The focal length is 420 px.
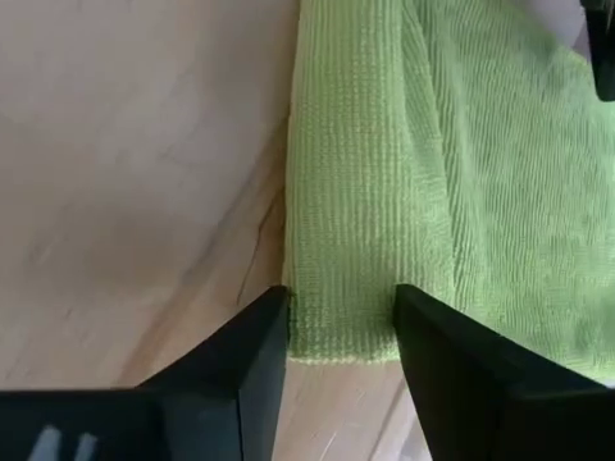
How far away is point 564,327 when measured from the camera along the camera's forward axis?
173 millimetres

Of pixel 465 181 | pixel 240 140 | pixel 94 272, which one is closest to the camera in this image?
pixel 94 272

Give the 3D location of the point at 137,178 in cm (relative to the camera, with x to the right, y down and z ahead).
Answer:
(-4.5, -1.4, 10.9)

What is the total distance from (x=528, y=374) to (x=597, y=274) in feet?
0.52

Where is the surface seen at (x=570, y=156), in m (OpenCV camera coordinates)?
(0.114, -0.032, 0.181)

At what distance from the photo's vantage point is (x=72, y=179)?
10.2cm

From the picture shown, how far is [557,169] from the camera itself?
0.18 m

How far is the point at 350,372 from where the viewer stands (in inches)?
5.37

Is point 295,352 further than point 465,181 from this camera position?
No

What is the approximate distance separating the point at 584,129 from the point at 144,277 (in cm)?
19.2

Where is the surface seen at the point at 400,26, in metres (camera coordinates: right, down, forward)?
(0.030, -0.066, 0.135)

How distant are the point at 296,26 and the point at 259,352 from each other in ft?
0.36

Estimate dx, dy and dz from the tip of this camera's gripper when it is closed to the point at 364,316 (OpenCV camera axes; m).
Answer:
(0.006, 0.004, 0.004)

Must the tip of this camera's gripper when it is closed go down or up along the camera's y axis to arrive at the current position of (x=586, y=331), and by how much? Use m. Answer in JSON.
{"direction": "down", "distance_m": 0.024}

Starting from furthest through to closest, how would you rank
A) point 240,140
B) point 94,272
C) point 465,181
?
1. point 465,181
2. point 240,140
3. point 94,272

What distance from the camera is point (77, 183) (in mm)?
102

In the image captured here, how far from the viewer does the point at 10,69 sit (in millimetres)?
97

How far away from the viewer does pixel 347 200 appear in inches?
4.58

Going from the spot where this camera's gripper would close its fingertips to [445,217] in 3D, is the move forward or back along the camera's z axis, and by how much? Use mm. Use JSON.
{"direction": "forward", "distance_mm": 33}

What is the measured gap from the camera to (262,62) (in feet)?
0.42

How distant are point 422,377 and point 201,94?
0.09 metres

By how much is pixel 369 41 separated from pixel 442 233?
0.07 m

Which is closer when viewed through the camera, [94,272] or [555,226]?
[94,272]

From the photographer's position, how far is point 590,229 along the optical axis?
0.18 meters

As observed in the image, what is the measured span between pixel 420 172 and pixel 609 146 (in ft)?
0.40

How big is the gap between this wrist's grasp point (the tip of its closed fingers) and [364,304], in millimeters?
8
